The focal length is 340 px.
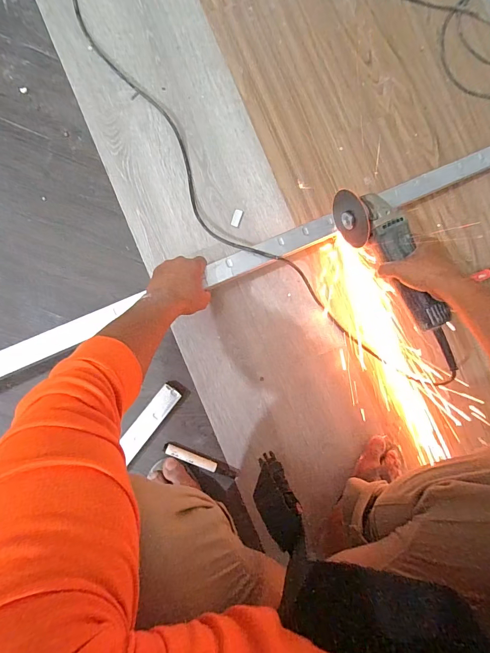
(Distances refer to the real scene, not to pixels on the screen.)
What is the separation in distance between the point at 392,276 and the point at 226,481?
18.23 inches

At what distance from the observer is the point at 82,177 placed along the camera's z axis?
2.090 ft

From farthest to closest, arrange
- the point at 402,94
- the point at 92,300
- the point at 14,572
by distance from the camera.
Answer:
the point at 402,94, the point at 92,300, the point at 14,572

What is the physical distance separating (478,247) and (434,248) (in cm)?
29.3

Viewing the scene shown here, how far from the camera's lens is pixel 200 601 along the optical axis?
26.1 centimetres

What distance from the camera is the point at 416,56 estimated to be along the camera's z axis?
0.71 meters

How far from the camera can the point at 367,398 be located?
2.164ft

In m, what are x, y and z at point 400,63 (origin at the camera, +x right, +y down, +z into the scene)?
(0.327, -0.552, 0.710)

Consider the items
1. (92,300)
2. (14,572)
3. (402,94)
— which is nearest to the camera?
(14,572)

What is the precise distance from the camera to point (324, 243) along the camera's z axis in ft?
2.21

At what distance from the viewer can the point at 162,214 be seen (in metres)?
0.65

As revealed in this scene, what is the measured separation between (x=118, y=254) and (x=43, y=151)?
9.19 inches

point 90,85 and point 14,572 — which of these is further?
point 90,85

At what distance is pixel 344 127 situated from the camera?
2.280 ft

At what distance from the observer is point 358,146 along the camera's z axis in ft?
2.29

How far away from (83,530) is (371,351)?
22.24 inches

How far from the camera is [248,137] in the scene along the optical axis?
0.67 meters

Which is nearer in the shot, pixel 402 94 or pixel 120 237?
pixel 120 237

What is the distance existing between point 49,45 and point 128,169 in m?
0.28

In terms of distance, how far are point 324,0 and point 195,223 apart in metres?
0.54

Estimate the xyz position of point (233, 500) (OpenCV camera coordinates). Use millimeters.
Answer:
(-21, 322, 626)

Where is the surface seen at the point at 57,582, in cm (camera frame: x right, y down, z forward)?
(-9.9, 13.5, 17.9)
